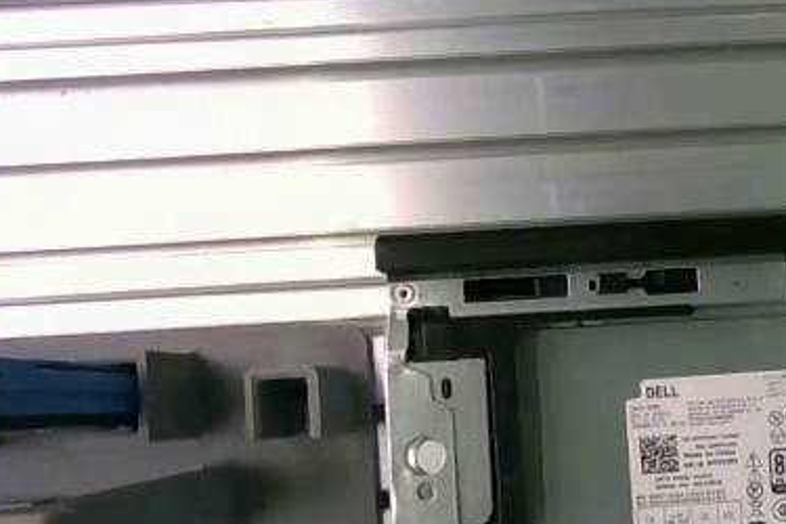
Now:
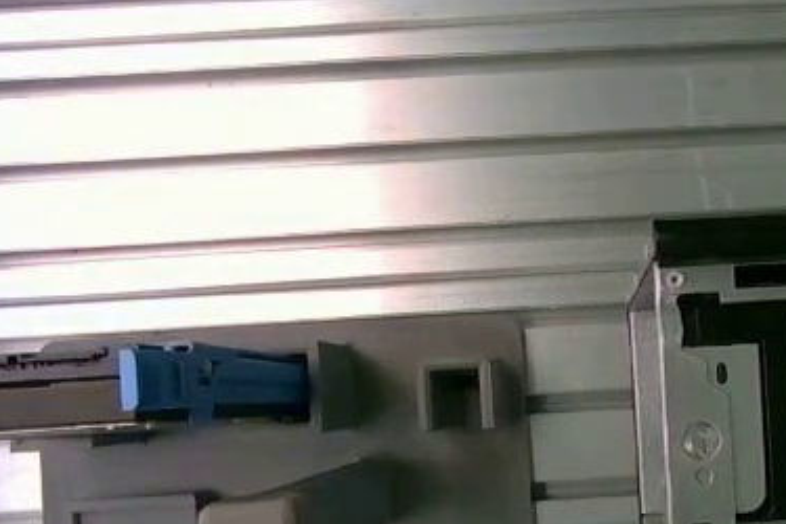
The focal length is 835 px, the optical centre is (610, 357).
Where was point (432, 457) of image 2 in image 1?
[276, 466]
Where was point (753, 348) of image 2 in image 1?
[479, 363]
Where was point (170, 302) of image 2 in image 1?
[17, 311]
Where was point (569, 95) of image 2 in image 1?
[417, 102]
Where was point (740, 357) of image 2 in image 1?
[466, 372]
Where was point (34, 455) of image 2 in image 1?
out of view
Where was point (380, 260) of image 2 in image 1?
[227, 269]
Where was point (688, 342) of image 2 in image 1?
[413, 357]
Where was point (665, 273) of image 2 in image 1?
[394, 287]
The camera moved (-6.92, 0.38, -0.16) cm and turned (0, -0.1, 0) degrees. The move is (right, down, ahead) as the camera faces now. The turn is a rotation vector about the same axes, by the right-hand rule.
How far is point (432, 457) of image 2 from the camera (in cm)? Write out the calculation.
In image 1: (276, 466)
Lens distortion: small
Without the rotation = (276, 466) rotated by (0, 0.1, 0) degrees = (278, 466)
Parallax in x = 278 - 432 = -154 px
Pixels from centre = 278 - 610 = -332 px
Depth = (focal length · move right - pixels from centre · move ahead) / parallax = (835 · (-6.92) - (-332) · (-0.16)) / (-154) = (-5778.2 - 53.12) / (-154) = -5831.32 / (-154) = 37.9 cm
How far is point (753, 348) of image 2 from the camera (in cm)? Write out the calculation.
In image 1: (479, 363)
Lens distortion: small
Without the rotation = (479, 363) rotated by (0, 0.1, 0) degrees = (480, 363)
Parallax in x = 480 - 753 = -273 px
Pixels from centre = 480 - 610 = -130 px
Depth = (focal length · move right - pixels from centre · move ahead) / parallax = (835 · (-6.92) - (-130) · (-0.16)) / (-273) = (-5778.2 - 20.8) / (-273) = -5799 / (-273) = 21.2 cm
